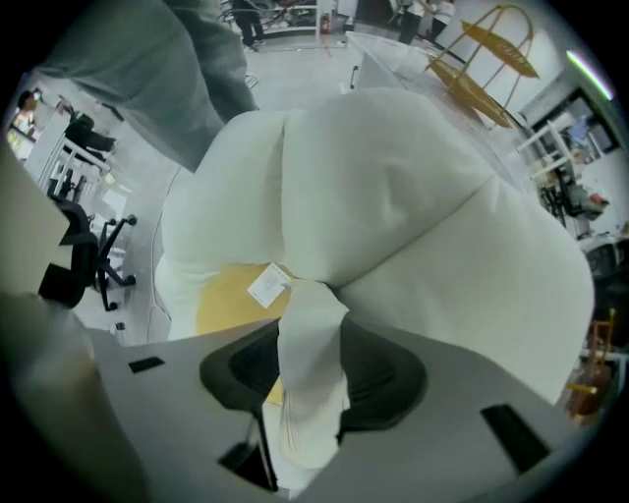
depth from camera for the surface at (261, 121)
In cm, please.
Roughly 17.1 centimetres.

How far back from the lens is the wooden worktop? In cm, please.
I don't see the wooden worktop anywhere in the frame.

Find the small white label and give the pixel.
(265, 287)

